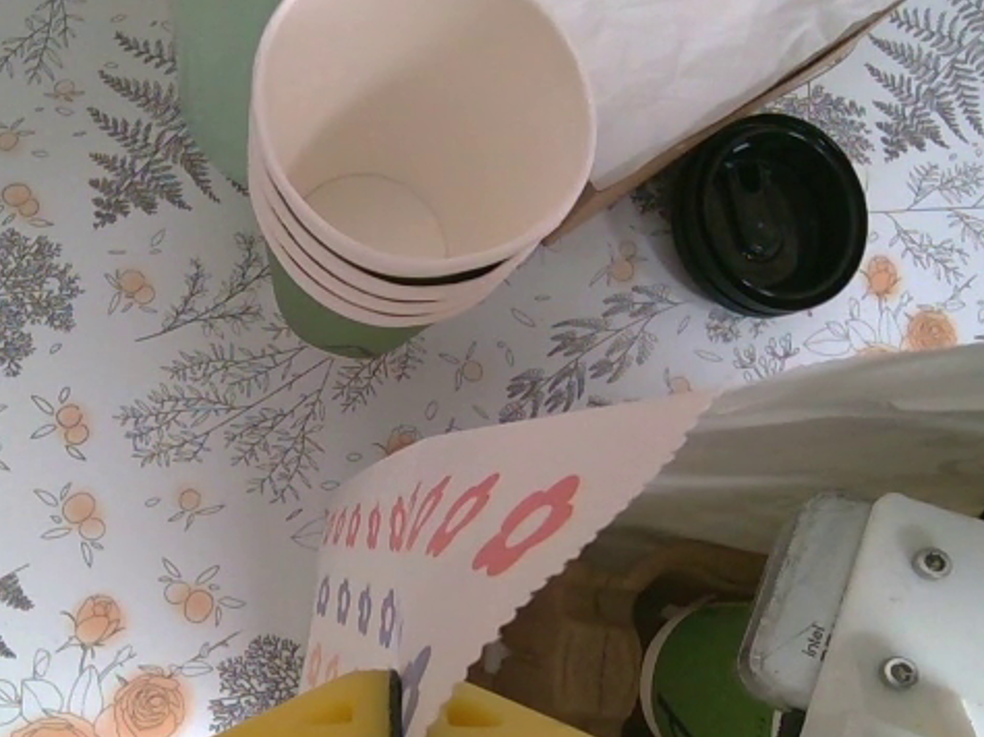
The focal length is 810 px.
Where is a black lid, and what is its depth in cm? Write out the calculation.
Location: (771, 220)
Edges: (749, 119), (788, 312)
Apparent span = sqrt((788 - 749)^2 + (312 - 119)^2) = 197 px
Actual span: about 8.8 cm
Depth = focal length * actual span / apparent span = 810 * 8.8 / 197 = 36.2 cm
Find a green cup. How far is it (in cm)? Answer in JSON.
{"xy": [701, 713], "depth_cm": 25.6}
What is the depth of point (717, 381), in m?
0.38
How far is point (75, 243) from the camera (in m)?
0.34
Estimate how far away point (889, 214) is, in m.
0.41
